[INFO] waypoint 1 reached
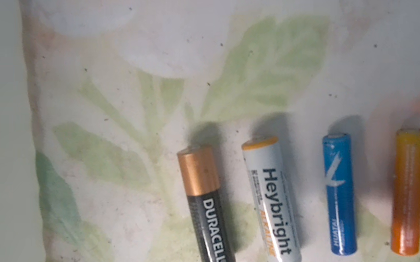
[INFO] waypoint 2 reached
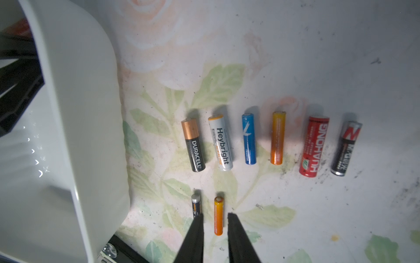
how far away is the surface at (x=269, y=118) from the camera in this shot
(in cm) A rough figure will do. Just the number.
13
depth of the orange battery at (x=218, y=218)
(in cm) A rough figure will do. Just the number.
16
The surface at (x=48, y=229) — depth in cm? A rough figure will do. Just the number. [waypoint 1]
17
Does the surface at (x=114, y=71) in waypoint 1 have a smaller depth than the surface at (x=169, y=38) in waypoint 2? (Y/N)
N
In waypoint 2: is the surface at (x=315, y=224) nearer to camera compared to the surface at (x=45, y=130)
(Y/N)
Y
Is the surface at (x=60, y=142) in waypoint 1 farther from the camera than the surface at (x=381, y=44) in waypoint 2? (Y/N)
Y
